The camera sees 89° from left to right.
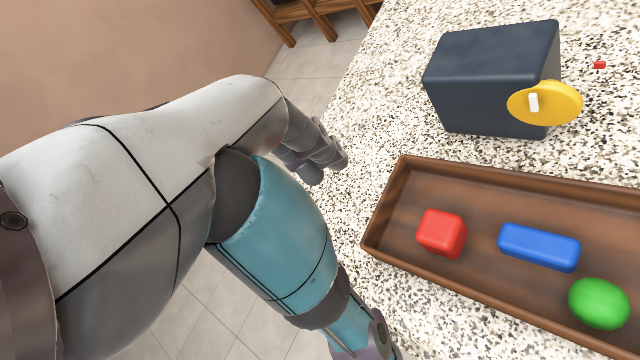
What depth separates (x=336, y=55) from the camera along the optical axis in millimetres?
2674

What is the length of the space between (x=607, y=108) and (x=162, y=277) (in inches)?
21.23

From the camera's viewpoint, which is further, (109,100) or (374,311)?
(109,100)

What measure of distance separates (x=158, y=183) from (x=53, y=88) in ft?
8.858

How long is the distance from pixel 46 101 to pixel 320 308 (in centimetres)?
269.7

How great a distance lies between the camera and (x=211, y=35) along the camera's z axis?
276.4 cm

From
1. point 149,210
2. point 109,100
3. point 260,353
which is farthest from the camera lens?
point 109,100

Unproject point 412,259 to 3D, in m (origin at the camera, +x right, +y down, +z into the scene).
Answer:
(0.129, 0.111, 0.453)

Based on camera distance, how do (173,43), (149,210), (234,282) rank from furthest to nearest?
(173,43) → (234,282) → (149,210)

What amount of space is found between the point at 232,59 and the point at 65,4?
120.2 centimetres

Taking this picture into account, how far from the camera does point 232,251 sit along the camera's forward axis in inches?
3.88

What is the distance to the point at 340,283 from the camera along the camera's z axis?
125 mm

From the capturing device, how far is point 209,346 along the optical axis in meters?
1.957

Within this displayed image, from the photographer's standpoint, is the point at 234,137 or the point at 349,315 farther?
the point at 349,315

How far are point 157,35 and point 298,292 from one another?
2894 mm

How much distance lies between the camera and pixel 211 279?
7.319 ft

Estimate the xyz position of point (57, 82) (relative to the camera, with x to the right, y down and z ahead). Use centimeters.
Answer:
(-170.4, -63.3, 211.0)

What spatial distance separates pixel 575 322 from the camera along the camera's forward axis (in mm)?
329

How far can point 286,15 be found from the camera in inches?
109.68

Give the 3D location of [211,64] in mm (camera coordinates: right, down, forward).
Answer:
(-938, -999, 2811)

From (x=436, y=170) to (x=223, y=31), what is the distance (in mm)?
2862

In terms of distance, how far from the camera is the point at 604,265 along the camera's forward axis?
0.337 metres

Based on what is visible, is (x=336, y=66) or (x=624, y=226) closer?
(x=624, y=226)
